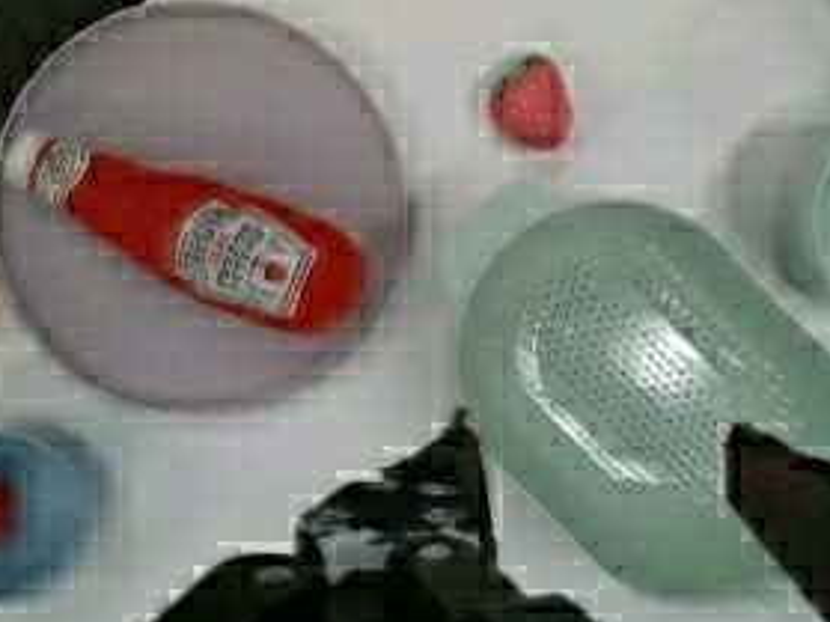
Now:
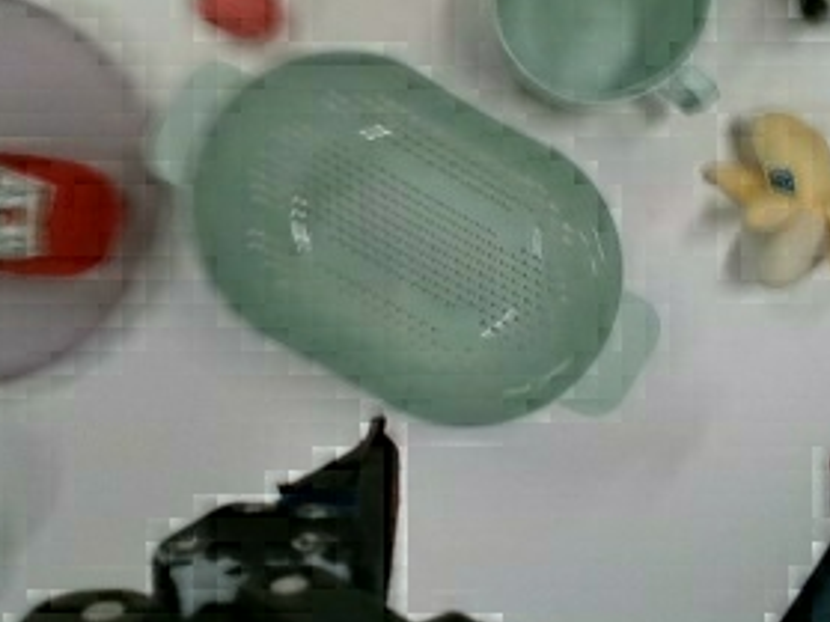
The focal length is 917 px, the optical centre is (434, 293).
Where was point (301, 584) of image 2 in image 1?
on the gripper
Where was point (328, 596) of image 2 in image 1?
on the gripper
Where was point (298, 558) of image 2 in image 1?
on the gripper
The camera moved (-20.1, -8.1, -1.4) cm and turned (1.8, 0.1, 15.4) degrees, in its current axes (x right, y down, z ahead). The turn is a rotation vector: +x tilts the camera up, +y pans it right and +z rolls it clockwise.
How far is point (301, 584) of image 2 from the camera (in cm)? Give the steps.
Same point in image 1: it moves with the camera, so can't triangulate
Estimated depth ≈ 10.2 cm
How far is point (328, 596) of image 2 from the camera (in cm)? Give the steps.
Same point in image 1: it moves with the camera, so can't triangulate
Estimated depth ≈ 10.0 cm
